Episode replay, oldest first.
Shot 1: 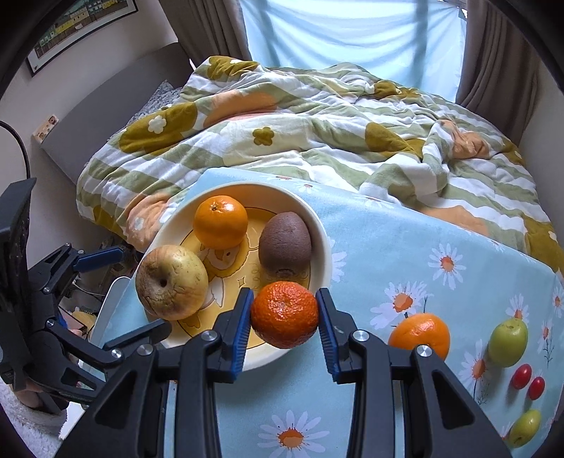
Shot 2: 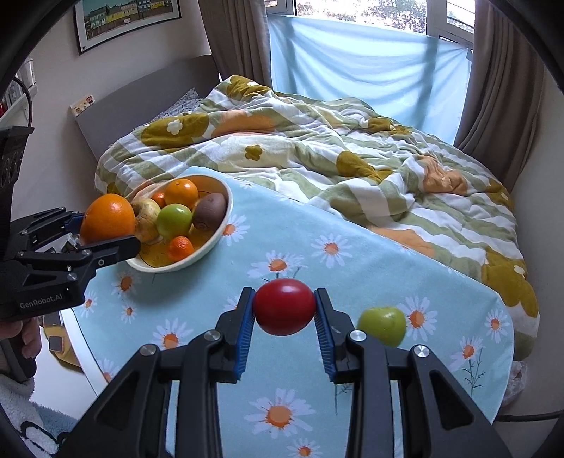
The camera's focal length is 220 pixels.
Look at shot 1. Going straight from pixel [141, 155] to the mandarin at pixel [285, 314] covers 84.2 cm.
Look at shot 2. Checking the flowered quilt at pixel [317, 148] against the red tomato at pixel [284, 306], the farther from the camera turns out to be the flowered quilt.
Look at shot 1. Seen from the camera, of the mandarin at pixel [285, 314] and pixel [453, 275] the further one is pixel [453, 275].
